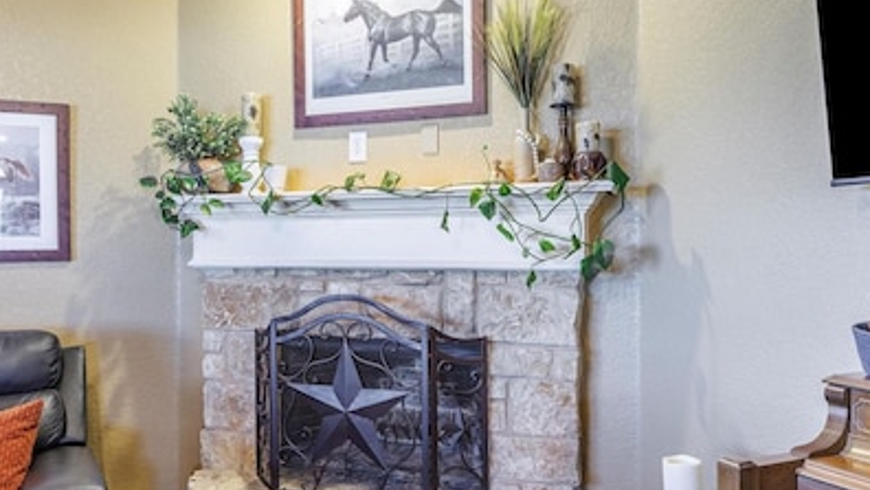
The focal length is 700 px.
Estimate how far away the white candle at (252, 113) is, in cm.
292.6
